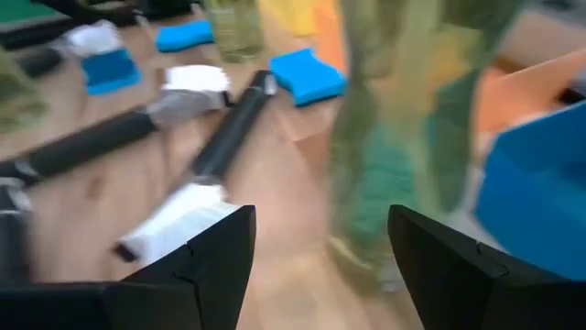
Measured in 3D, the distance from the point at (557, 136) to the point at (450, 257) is 8.9 inches.
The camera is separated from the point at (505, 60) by 14.2 inches.
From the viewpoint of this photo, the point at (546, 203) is 6.4 inches away.
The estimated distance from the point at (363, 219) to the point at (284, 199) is 4.4 inches.
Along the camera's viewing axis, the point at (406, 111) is 4.8 inches out.
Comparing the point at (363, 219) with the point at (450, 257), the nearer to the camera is the point at (450, 257).
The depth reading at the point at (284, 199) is 10.6 inches.
